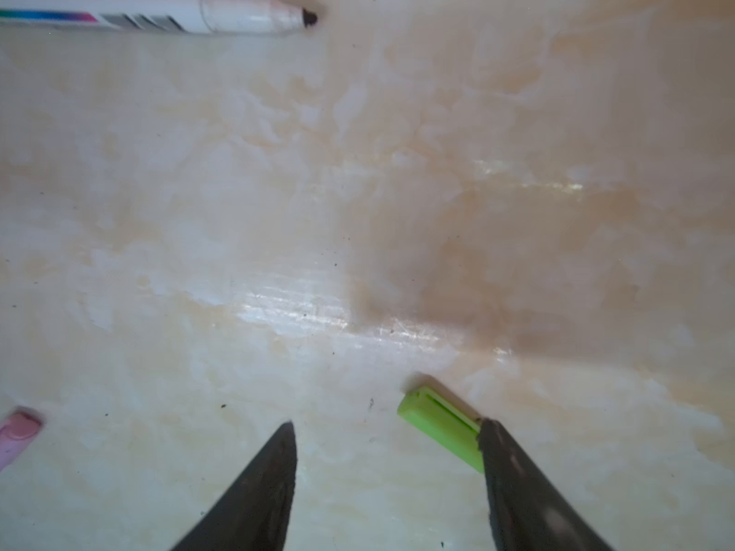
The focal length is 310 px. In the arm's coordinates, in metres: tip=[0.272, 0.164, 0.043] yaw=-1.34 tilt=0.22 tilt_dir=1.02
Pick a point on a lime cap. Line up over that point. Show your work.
Lime cap: pixel (439, 427)
Where the gripper would land: (398, 368)
Gap right in the image ≈ 0.017 m
Gap up in the image ≈ -0.017 m
Image right, in the arm's axes = (cos(yaw), sin(yaw)) = (cos(-1.34), sin(-1.34)) = (0.229, -0.973)
Image up, in the arm's axes = (-sin(yaw), cos(yaw)) = (0.973, 0.229)
Move = gap right * image right + gap up * image up = 0.017 * (0.229, -0.973) + (-0.017) * (0.973, 0.229) = (-0.013, -0.020) m
New position = tip + move = (0.272, 0.164) + (-0.013, -0.020) = (0.259, 0.144) m
Length of the move = sqrt((-0.013)^2 + (-0.020)^2) = 0.024 m
Lined up already (within 0.02 m)? 0.024 >= 0.02, so no
